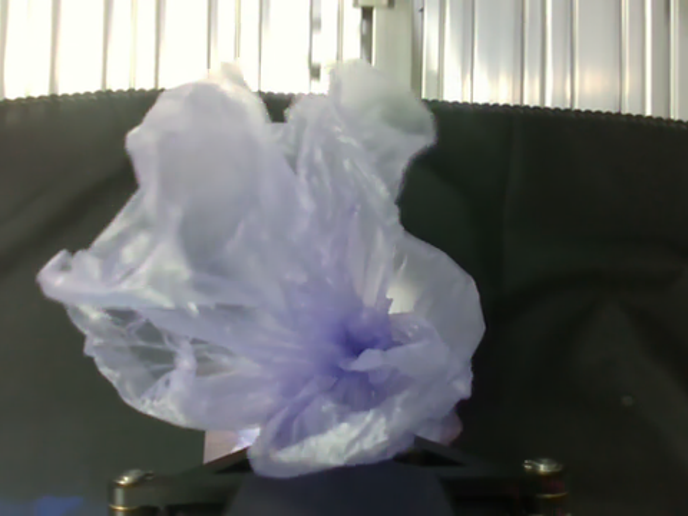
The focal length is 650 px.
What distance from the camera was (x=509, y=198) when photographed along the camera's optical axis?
501 mm

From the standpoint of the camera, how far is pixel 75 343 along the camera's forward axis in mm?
494

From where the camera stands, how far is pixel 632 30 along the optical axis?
1.673 feet

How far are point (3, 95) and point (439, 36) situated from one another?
33.8 cm

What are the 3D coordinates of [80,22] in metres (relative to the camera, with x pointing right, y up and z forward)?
(-0.203, 0.182, 0.502)

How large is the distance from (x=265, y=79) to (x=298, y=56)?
31mm

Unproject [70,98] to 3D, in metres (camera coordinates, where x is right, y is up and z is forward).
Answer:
(-0.208, 0.122, 0.498)

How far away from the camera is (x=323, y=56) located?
506 millimetres

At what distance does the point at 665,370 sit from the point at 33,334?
0.482 m

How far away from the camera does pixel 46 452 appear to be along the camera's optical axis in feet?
1.613

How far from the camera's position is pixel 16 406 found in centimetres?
49.2

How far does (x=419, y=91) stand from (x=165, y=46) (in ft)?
0.656

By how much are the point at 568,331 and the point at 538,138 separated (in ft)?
0.498

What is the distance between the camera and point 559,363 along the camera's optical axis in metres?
0.499

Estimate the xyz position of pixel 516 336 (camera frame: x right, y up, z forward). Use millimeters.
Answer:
(133, -60, 499)

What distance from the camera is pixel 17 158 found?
494 mm

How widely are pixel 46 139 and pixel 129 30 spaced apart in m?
0.105

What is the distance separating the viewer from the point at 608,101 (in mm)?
509
